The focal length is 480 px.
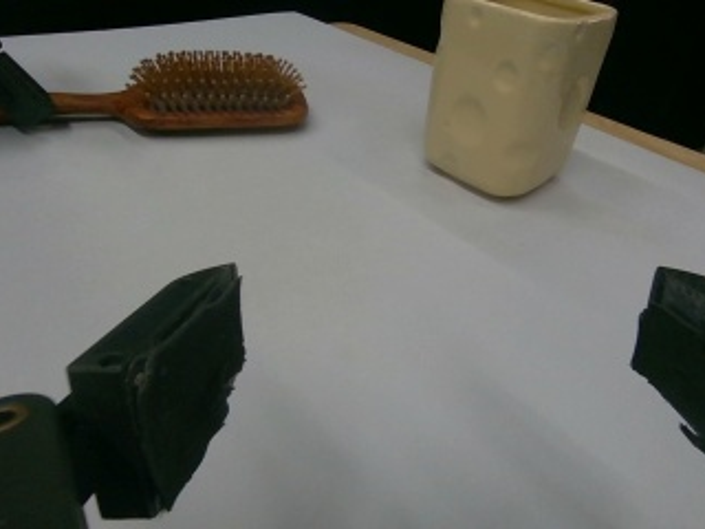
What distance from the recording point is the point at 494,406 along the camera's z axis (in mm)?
185

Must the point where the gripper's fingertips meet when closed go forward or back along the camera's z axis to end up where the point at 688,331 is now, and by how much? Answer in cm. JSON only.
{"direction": "back", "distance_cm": 3.7}

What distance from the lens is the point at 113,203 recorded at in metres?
0.281

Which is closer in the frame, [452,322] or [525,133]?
[452,322]

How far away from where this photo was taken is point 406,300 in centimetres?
23.0

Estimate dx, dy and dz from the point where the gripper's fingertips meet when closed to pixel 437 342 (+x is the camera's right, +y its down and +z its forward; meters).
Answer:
(0.020, 0.028, 0.099)

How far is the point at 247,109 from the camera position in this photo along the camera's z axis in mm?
355

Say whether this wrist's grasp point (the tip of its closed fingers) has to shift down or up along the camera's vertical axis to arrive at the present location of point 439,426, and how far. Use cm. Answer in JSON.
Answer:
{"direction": "down", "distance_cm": 5.4}

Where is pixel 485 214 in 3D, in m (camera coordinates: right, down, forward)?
(0.084, -0.031, 0.294)

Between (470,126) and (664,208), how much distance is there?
0.153 metres

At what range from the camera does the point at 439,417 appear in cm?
18.1

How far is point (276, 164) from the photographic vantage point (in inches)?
12.92

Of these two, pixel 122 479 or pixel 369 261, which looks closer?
pixel 122 479

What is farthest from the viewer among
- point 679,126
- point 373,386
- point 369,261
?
point 679,126

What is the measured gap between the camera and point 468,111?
0.284 meters

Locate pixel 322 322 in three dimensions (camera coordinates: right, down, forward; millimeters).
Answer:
(-13, 26, 216)

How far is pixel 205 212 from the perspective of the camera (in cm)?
27.9

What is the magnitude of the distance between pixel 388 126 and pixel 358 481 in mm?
294

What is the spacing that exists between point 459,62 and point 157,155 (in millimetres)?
203

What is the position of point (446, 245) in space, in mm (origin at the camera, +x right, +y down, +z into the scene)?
(53, -11, 266)

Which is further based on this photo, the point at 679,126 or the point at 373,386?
the point at 679,126

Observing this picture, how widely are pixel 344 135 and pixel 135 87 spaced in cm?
15.0

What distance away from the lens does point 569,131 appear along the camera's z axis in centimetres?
29.5

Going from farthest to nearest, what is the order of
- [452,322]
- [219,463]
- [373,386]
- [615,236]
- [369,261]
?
1. [615,236]
2. [369,261]
3. [452,322]
4. [373,386]
5. [219,463]

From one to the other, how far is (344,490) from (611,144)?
370 mm

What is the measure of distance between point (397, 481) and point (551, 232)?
0.610 ft

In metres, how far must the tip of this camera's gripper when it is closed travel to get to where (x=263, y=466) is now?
0.094
